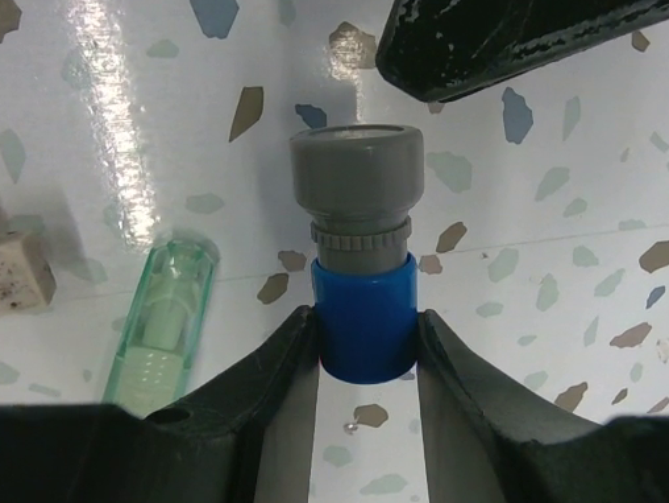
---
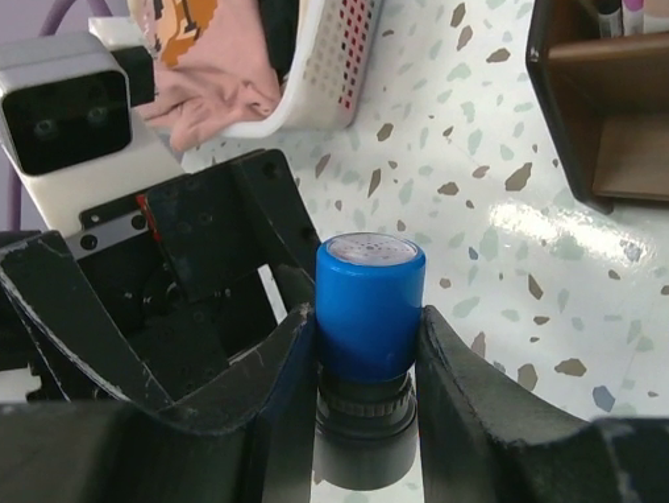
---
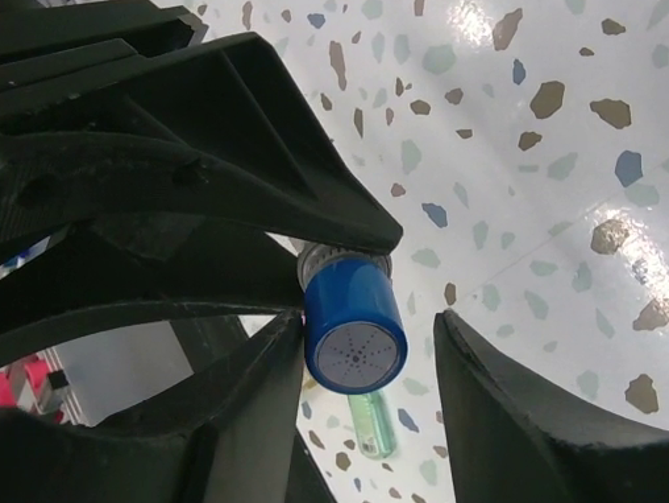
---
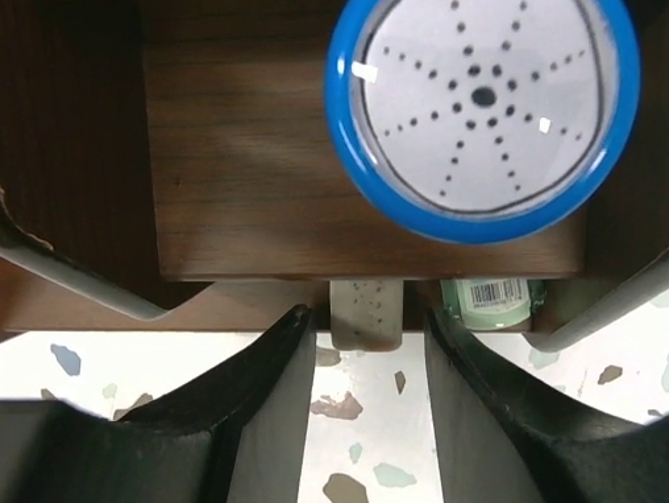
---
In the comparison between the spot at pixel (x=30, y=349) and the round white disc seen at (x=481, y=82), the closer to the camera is the round white disc seen at (x=481, y=82).
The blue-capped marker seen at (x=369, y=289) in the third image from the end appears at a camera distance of 120 mm.
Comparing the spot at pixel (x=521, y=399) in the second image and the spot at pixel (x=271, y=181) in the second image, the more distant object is the spot at pixel (x=271, y=181) in the second image.
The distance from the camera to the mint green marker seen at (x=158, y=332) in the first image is 173 mm.
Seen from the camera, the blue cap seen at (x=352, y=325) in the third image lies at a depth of 131 mm.
